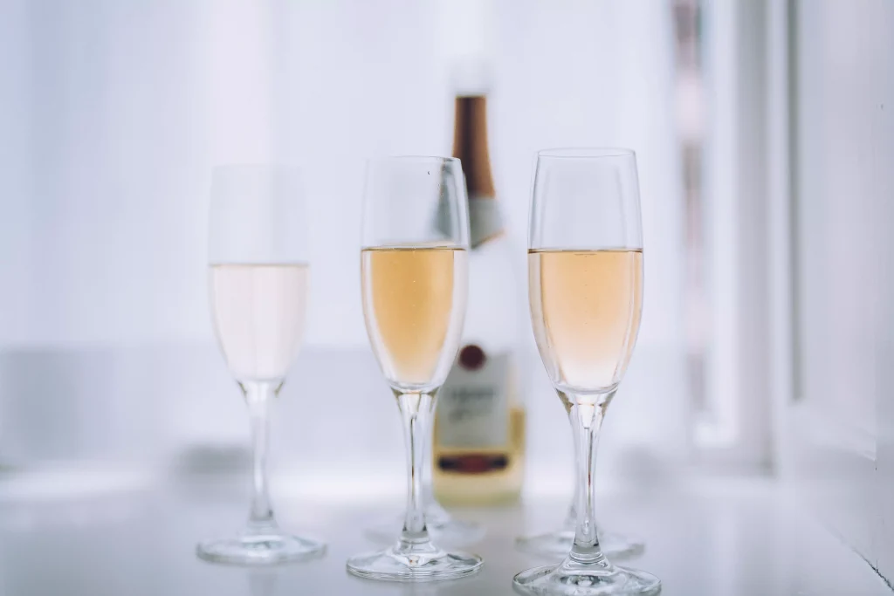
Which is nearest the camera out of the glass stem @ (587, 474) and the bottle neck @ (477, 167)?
The glass stem.

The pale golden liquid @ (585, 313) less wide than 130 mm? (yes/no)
Yes.

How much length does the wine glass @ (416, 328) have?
0.224 m.

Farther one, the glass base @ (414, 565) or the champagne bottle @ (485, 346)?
The champagne bottle.

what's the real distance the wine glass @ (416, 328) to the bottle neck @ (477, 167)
0.316 m.

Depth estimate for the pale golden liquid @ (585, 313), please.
0.791 m.

